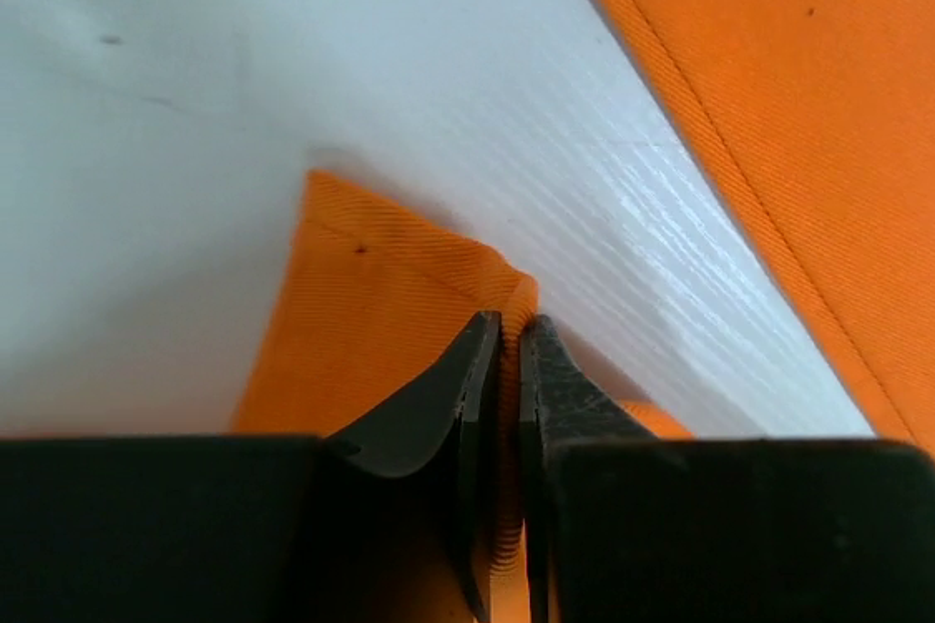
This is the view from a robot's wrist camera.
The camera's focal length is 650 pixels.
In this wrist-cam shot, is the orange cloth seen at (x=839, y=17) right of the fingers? Yes.
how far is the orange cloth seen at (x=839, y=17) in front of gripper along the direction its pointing Roughly 0.071 m ahead of the tips.
